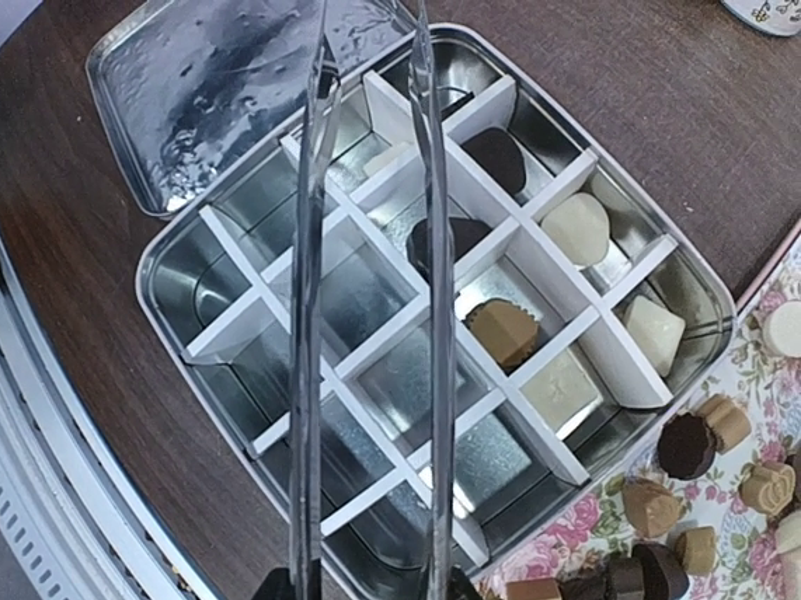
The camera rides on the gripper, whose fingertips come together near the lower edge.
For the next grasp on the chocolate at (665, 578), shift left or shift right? Right, as far as I can tell.
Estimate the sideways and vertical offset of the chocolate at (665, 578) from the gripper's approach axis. You'd move 12.7 cm right and 6.9 cm down.
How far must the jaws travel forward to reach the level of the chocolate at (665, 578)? The chocolate at (665, 578): 3.6 cm.
